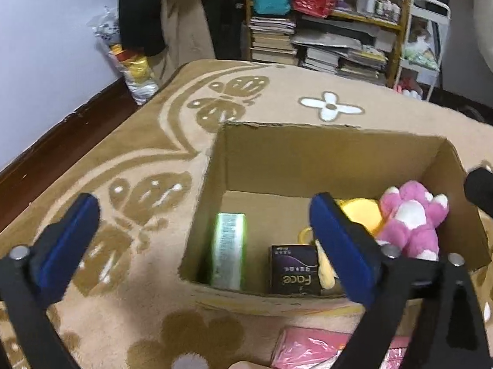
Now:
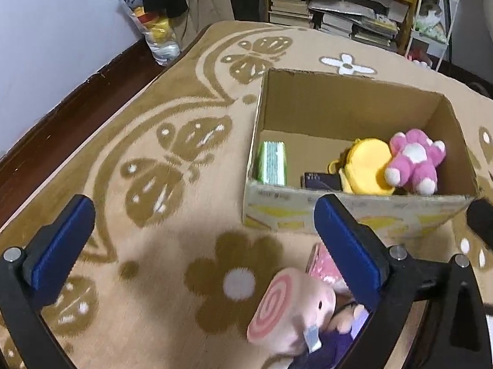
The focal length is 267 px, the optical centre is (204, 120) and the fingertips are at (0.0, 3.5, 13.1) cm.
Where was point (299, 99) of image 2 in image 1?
[266, 155]
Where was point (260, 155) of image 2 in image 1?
[214, 230]
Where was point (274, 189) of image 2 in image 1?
[215, 290]
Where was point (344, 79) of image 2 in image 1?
[321, 130]
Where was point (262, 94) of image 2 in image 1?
[215, 154]
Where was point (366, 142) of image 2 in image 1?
[351, 203]
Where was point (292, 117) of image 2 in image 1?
[260, 175]
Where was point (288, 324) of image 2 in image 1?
out of view
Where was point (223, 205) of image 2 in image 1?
[171, 281]
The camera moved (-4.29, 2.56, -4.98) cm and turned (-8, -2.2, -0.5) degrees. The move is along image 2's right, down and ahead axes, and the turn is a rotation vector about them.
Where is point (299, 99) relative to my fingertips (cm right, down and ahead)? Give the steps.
Match in image 1: (266, 155)
Lens distortion: too large to triangulate
Depth by eye: about 30.1 cm
Right of the camera: about 11.2 cm
Down from the camera: about -2.5 cm
From the fingertips = (right, down, depth) - fingertips = (11.2, -2.5, 30.1) - (0.0, 3.5, 13.1) = (11.2, -6.0, 17.0) cm
Would closing now pinch that exact spot? no
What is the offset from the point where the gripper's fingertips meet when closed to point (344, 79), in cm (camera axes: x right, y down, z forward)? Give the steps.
Match in image 1: (321, 130)
Lens distortion: too large to triangulate
Depth by eye: about 26.3 cm
Right of the camera: about 15.4 cm
Down from the camera: about -4.6 cm
From the fingertips = (right, down, depth) - fingertips = (15.4, -4.6, 26.3) - (0.0, 3.5, 13.1) = (15.4, -8.1, 13.2) cm
Would closing now pinch that exact spot? no
